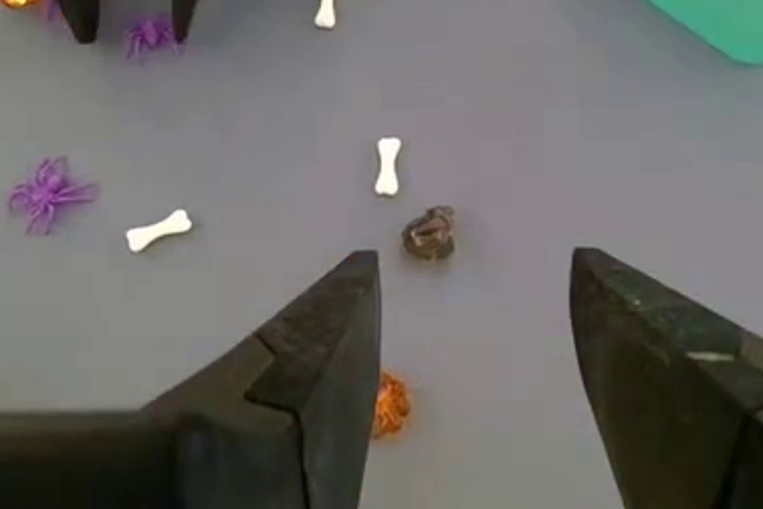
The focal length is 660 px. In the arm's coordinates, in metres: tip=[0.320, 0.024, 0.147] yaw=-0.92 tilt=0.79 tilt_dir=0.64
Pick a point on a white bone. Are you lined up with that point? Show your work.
White bone: at (174, 225)
Where the gripper would land, going straight down: (436, 393)
Error right in the image ~ -0.104 m
Error up in the image ~ 0.063 m
Image right, in the arm's axes = (cos(yaw), sin(yaw)) = (cos(-0.92), sin(-0.92)) = (0.606, -0.796)
Image up, in the arm's axes = (-sin(yaw), cos(yaw)) = (0.796, 0.606)
Move = error right * image right + error up * image up = -0.104 * (0.606, -0.796) + 0.063 * (0.796, 0.606) = (-0.013, 0.121) m
Target = tip + move = (0.320, 0.024) + (-0.013, 0.121) = (0.307, 0.145) m
Length of the move = sqrt((-0.013)**2 + 0.121**2) = 0.122 m
Lined up (within 0.02 m)? 0.122 >= 0.02, so no
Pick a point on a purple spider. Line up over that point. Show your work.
Purple spider: at (39, 194)
Where the gripper would land, going straight down: (436, 393)
Error right in the image ~ -0.162 m
Error up in the image ~ 0.076 m
Image right, in the arm's axes = (cos(yaw), sin(yaw)) = (cos(-0.92), sin(-0.92)) = (0.606, -0.796)
Image up, in the arm's axes = (-sin(yaw), cos(yaw)) = (0.796, 0.606)
Move = error right * image right + error up * image up = -0.162 * (0.606, -0.796) + 0.076 * (0.796, 0.606) = (-0.038, 0.175) m
Target = tip + move = (0.320, 0.024) + (-0.038, 0.175) = (0.282, 0.199) m
Length of the move = sqrt((-0.038)**2 + 0.175**2) = 0.179 m
Already lined up (within 0.02 m)? 0.179 >= 0.02, so no
